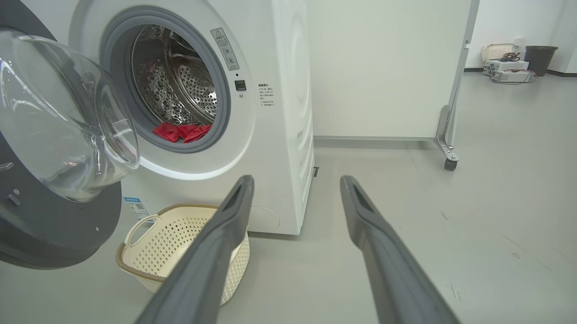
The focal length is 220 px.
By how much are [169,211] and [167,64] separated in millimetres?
516

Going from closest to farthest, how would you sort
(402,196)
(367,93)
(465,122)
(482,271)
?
(482,271) → (402,196) → (367,93) → (465,122)

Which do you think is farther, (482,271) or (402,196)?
(402,196)

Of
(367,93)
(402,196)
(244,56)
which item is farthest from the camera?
(367,93)

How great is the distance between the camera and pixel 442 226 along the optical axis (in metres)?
0.663

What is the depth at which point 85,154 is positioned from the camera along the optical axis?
0.342m

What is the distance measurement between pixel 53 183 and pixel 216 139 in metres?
0.309

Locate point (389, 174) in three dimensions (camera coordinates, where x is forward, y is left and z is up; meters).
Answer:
(0.934, -0.425, 0.024)

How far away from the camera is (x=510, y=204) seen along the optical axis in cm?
70.1

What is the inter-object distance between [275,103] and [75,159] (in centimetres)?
35.3

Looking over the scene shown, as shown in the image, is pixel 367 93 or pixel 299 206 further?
pixel 367 93

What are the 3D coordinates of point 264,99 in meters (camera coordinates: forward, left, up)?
(0.454, 0.051, 0.168)

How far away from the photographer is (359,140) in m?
1.249

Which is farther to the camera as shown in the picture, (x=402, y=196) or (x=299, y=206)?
(x=402, y=196)

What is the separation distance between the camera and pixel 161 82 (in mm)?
763

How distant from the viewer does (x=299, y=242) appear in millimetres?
666

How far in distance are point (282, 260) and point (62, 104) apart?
0.559 m

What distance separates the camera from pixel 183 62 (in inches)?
30.09

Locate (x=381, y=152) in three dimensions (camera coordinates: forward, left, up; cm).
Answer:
(110.3, -46.1, 14.0)

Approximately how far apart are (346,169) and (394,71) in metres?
0.457

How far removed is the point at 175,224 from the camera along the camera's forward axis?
0.659 m

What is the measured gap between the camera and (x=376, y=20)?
83.2 centimetres

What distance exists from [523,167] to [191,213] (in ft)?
4.246
